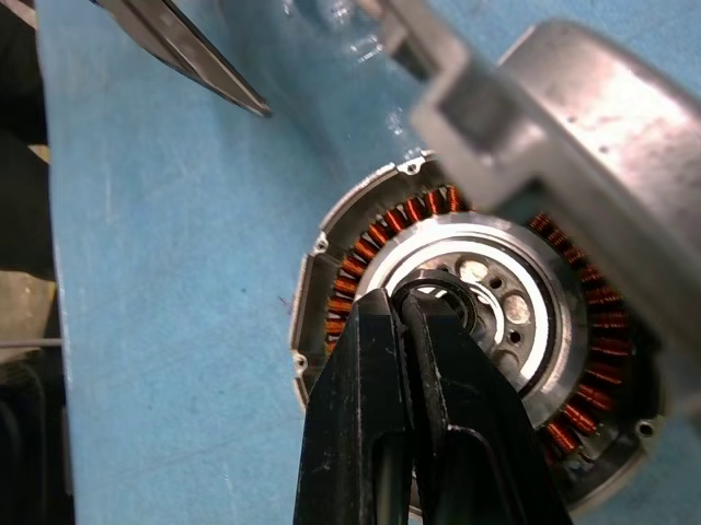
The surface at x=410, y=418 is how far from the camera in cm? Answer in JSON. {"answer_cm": 6.1}
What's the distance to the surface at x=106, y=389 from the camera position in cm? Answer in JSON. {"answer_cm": 18.3}
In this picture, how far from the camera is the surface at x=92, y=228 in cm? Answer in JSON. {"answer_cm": 20.7}
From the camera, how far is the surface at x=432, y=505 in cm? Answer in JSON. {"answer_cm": 6.1}
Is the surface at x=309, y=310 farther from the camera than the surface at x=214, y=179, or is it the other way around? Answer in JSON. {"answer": "surface at x=214, y=179"}
